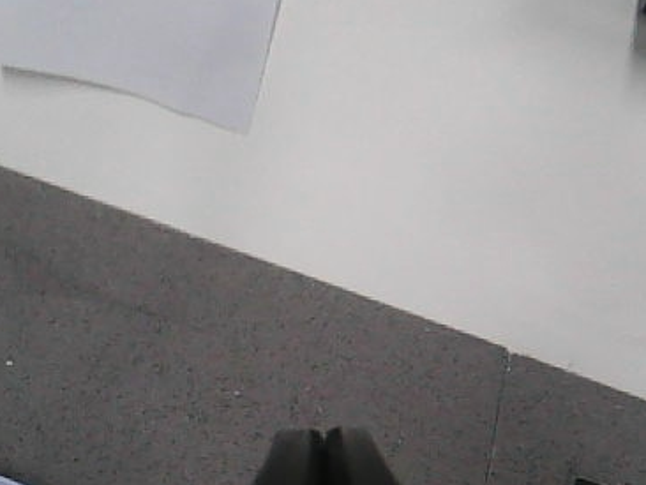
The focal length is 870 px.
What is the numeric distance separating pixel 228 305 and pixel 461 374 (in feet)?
0.60

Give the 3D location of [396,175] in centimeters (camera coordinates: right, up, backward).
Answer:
(5.2, 4.7, -62.1)

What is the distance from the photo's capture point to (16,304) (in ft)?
2.02

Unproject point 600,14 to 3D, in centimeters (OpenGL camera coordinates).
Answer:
(16.2, 13.3, -51.7)

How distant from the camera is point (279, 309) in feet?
2.18

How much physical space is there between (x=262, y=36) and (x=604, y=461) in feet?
1.24

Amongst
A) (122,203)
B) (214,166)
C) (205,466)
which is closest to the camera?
(205,466)

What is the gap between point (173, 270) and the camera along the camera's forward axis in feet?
2.21

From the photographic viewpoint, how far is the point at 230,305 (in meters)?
0.66

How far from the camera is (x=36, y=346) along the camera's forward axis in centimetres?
59.1

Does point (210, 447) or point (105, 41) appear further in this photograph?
point (105, 41)

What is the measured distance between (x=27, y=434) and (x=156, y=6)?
290 mm

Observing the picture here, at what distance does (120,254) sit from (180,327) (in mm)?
86

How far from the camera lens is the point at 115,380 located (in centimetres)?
58.3

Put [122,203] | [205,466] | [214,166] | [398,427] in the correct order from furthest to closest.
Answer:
[122,203]
[214,166]
[398,427]
[205,466]

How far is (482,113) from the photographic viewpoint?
0.57m

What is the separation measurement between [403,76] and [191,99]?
0.16 m

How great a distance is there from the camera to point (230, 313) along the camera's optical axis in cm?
65.2

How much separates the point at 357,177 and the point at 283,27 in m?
0.12

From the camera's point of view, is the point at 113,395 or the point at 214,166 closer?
the point at 113,395

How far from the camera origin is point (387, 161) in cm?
61.6

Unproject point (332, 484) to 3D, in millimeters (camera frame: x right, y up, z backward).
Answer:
(1, -27, -98)

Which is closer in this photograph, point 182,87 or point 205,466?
point 205,466
